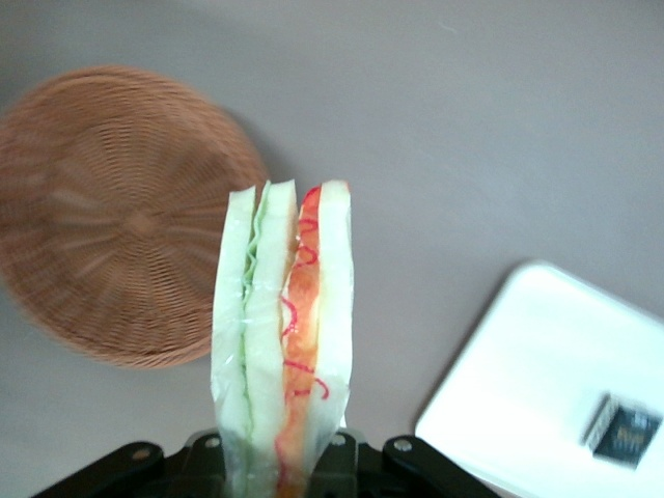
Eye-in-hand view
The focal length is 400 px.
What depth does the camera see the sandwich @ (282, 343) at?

about 11.8 cm

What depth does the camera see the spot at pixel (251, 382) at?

about 11.5 cm

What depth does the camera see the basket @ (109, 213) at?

about 43.4 cm

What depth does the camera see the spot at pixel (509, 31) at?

about 39.3 cm

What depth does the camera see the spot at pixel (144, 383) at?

about 48.6 cm

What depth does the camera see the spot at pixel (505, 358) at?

about 45.7 cm

